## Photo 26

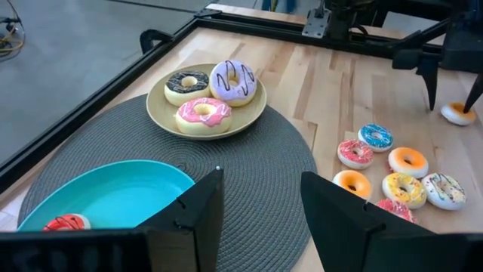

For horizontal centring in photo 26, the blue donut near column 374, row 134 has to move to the left.
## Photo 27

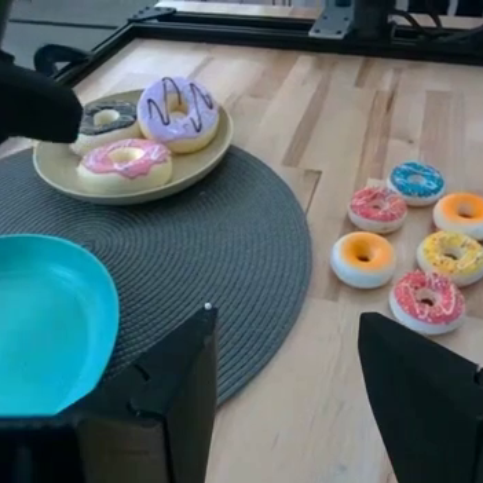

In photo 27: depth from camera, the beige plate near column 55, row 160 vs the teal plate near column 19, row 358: farther
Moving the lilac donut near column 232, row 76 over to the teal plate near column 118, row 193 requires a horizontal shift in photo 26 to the left.
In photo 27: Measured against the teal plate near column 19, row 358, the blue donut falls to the right in the image.
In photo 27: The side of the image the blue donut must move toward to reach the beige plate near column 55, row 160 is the left.
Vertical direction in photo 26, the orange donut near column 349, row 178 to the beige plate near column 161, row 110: up.
